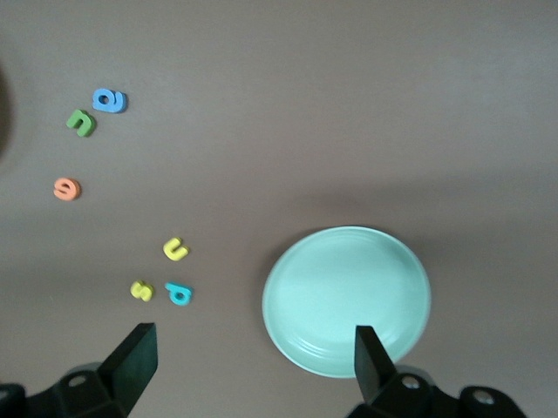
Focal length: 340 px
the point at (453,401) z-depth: 4.0 inches
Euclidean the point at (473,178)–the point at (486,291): 5.8 inches
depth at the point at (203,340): 17.4 inches
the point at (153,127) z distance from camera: 15.2 inches
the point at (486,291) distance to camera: 16.7 inches
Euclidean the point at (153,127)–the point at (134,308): 9.1 inches
